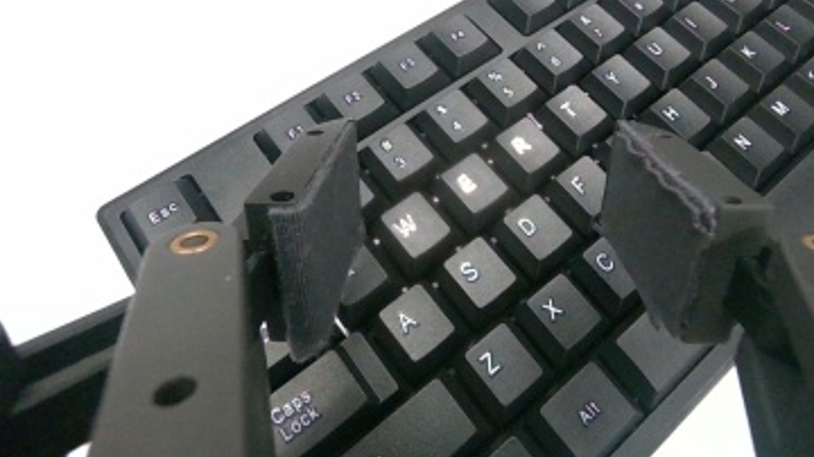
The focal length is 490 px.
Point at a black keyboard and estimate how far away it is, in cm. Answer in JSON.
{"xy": [733, 39], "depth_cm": 15.8}
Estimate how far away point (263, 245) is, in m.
0.073
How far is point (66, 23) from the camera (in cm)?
17.0
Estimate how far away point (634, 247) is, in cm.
8.7
